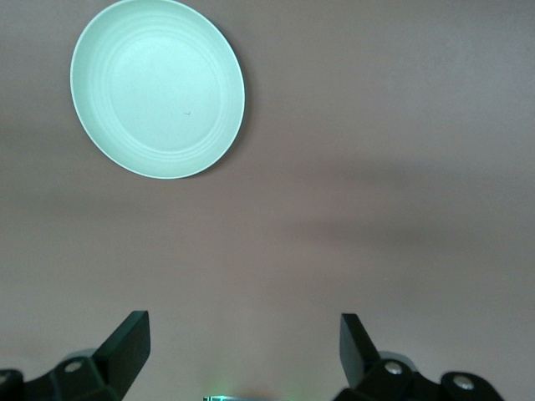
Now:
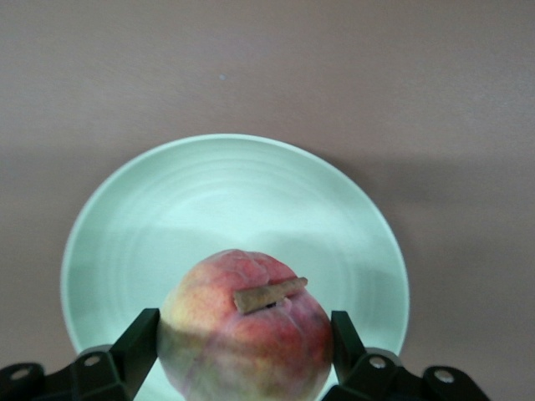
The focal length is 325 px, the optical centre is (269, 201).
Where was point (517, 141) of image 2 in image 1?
[305, 18]
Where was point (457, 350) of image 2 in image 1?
[280, 135]
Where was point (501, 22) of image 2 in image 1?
out of view
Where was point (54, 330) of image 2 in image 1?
[63, 117]
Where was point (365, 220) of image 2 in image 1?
[225, 51]
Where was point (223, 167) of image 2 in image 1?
[155, 20]
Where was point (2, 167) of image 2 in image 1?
[32, 13]
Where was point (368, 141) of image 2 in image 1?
[231, 12]
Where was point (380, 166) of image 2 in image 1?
[237, 27]
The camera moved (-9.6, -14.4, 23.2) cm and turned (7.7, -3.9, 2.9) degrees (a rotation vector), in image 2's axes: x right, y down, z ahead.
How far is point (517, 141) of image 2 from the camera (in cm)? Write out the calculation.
Match in image 1: (305, 18)
Lens distortion: small
Without the rotation = (305, 18) rotated by (-7.7, 3.9, -2.9) degrees = (317, 69)
Disparity in x = 317 - 517 = -200 px
Pixels from centre = 317 - 269 = 48 px
Depth = (focal length * move right - pixels from centre * move ahead) / disparity = (325 * (-9.6) - 48 * 23.2) / (-200) = (-3120 - 1113.6) / (-200) = -4233.6 / (-200) = 21.2 cm
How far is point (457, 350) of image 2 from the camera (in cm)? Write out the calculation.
Match in image 1: (280, 135)
Lens distortion: small
Without the rotation = (280, 135) rotated by (-7.7, 3.9, -2.9) degrees = (300, 178)
Disparity in y = 178 - 350 = -172 px
Pixels from centre = 178 - 201 = -23 px
Depth = (focal length * move down - pixels from centre * move ahead) / disparity = (325 * (-14.4) - (-23) * 23.2) / (-172) = (-4680 - (-533.6)) / (-172) = -4146.4 / (-172) = 24.1 cm
